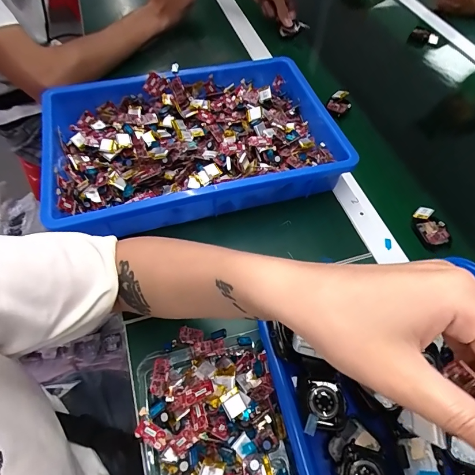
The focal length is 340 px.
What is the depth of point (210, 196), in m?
0.450
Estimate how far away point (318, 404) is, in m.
0.286
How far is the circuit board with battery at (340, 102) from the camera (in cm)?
57.9
